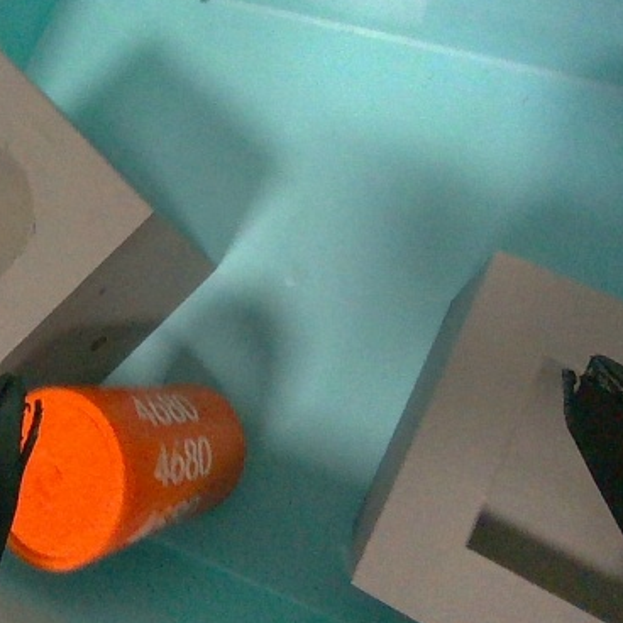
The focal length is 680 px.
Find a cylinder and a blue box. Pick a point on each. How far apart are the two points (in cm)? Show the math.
Cylinder: pixel (127, 461), depth ≈ 16.3 cm
Blue box: pixel (383, 51), depth ≈ 28.1 cm
Difference across the image ≈ 15.9 cm
Depth difference = 28.1 - 16.3 = 11.8 cm
Straight-line distance = √(difference across the image² + depth difference²) = √(15.9² + 11.8²) = 19.8 cm
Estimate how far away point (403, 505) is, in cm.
16.0
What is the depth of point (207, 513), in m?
0.243
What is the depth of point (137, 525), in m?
0.170
